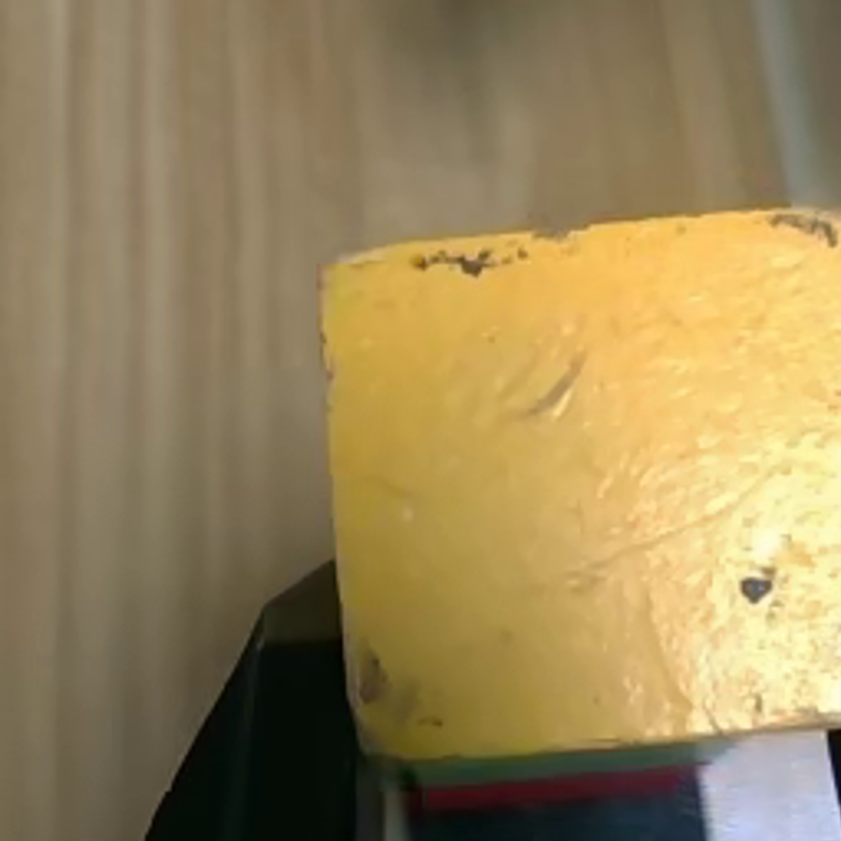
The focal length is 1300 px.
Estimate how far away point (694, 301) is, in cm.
9.9
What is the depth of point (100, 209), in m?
0.252
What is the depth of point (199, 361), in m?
0.242
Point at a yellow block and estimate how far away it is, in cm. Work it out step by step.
Pixel: (615, 526)
Edges: (590, 229), (641, 745)
Apparent size = √((641 - 590)² + (745 - 229)²) = 519 px
Actual size ≈ 4.0 cm
Distance from the camera = focal length · actual size / apparent size = 1300 · 4.0 / 519 = 10.0 cm
